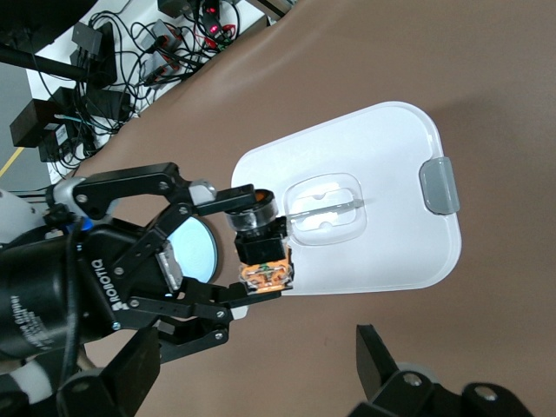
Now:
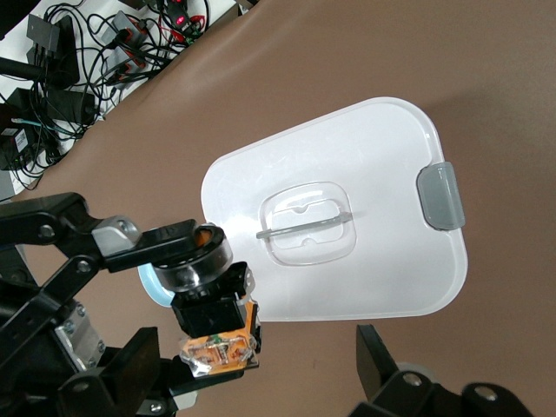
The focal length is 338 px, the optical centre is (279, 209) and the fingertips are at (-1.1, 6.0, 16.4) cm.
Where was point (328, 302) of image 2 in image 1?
[341, 277]
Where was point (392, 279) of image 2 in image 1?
[396, 256]
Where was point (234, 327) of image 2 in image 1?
[278, 258]
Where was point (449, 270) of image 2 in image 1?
[445, 249]
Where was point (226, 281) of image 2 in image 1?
[273, 228]
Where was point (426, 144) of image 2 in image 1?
[428, 142]
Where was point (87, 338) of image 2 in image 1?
[175, 265]
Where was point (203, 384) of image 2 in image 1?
[253, 300]
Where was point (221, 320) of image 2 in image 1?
[270, 252]
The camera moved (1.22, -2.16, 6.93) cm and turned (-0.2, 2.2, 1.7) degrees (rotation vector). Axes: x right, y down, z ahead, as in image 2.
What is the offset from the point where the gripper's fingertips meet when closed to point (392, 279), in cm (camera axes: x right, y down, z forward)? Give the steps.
In image 1: (396, 256)
Lens distortion: small
Corrected for the turn = (396, 256) rotated by (0.2, -2.2, -1.7) degrees = (383, 251)
Shift in y = 251 − 279 = -28 px
Pixels from centre = 251 − 209 = 42 px
Depth = (focal length × move down − pixels from centre × move ahead) / shift = (338 × (-2.16) − 42 × 6.93) / (-28) = (-730.08 − 291.06) / (-28) = -1021.14 / (-28) = 36.5 cm
Right of the camera = (x − centre x) × depth / focal length = (392 − 279) × 36.5 / 338 = 12.2 cm
Down from the camera = (y − centre y) × depth / focal length = (279 − 209) × 36.5 / 338 = 7.6 cm
From the fingertips = (right, down, depth) − fingertips = (12.2, 7.6, 36.5) − (-1.1, 6.0, 16.4) = (13.3, 1.6, 20.1) cm
Between the fingers? no
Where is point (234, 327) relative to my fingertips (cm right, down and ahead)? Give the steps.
In image 1: (278, 258)
Lens distortion: small
Corrected for the turn = (278, 258) rotated by (0.2, -2.2, -1.7) degrees = (266, 257)
Shift in y = 257 − 327 = -70 px
Pixels from centre = 257 − 209 = 48 px
Depth = (focal length × move down − pixels from centre × move ahead) / shift = (338 × (-2.16) − 48 × 6.93) / (-70) = (-730.08 − 332.64) / (-70) = -1062.72 / (-70) = 15.2 cm
Right of the camera = (x − centre x) × depth / focal length = (234 − 279) × 15.2 / 338 = -2.0 cm
Down from the camera = (y − centre y) × depth / focal length = (327 − 209) × 15.2 / 338 = 5.3 cm
From the fingertips = (right, down, depth) − fingertips = (-2.0, 5.3, 15.2) − (-1.1, 6.0, 16.4) = (-0.9, -0.7, -1.2) cm
Between the fingers? yes
